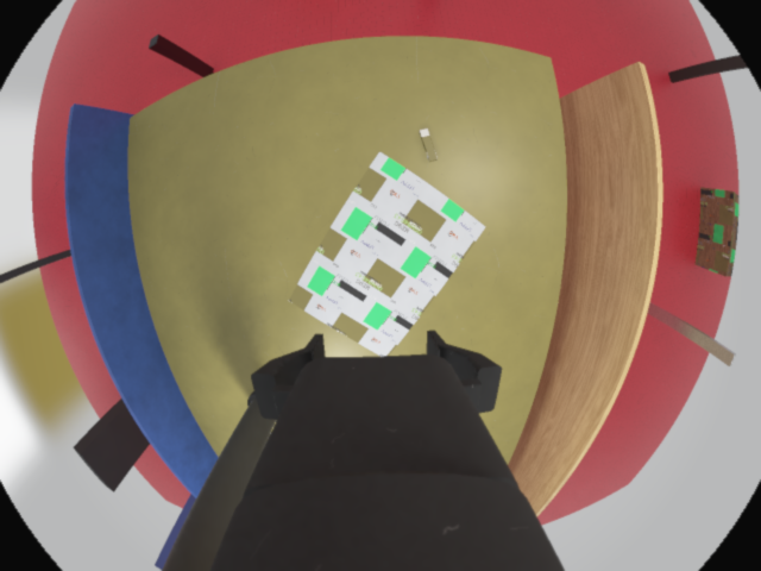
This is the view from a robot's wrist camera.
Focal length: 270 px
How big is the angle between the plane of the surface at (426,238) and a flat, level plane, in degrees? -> around 0 degrees
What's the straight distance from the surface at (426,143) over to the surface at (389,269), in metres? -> around 0.21 meters
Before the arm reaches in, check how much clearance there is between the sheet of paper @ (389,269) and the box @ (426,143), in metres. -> around 0.03 meters
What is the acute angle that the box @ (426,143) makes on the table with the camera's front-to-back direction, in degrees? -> around 21 degrees
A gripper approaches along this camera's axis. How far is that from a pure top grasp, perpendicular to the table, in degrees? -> around 18 degrees
